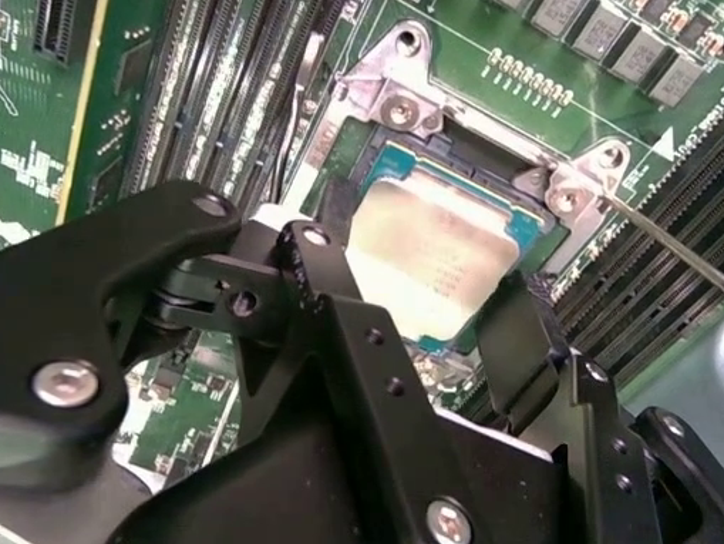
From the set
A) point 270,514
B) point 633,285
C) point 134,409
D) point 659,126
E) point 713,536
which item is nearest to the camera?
point 270,514

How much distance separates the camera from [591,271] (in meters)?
0.15

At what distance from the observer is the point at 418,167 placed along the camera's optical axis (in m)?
0.14

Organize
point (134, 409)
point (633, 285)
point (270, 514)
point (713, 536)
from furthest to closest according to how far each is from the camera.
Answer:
point (134, 409) > point (633, 285) > point (713, 536) > point (270, 514)

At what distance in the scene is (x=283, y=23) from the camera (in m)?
0.12

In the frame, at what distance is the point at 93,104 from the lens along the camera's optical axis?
0.11 m

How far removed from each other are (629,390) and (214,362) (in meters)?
0.14

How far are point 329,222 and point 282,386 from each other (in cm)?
4.3

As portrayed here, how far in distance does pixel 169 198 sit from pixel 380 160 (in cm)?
5.3

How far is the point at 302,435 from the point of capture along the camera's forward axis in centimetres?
7.3

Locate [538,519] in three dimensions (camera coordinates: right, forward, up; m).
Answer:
(0.025, 0.077, -0.035)

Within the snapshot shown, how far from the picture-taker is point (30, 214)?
0.521ft

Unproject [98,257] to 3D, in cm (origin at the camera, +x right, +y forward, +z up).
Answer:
(-3.7, 8.2, 0.2)

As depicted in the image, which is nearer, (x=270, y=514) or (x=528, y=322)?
(x=270, y=514)

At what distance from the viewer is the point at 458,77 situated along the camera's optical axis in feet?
0.41

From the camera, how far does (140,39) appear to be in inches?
4.50

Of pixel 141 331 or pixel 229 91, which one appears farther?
pixel 229 91

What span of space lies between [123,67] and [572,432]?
0.355 feet

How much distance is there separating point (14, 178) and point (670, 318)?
0.19m

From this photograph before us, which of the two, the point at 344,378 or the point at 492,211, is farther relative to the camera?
the point at 492,211

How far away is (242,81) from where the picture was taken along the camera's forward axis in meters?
0.13

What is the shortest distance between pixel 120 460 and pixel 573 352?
0.18m

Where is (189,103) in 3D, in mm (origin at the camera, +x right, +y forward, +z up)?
(-40, 134, 39)
